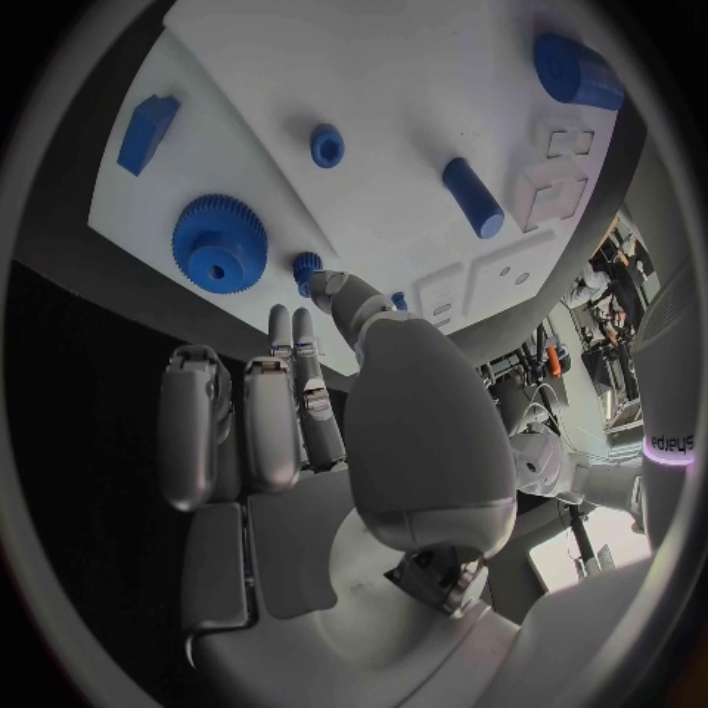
the surface at x=413, y=217 vs the surface at x=487, y=204 nearer camera ... surface at x=487, y=204
the surface at x=334, y=220 depth (from camera) (mm) ... 99
closer to camera (the surface at x=326, y=354 vs the surface at x=192, y=220) ... surface at x=192, y=220
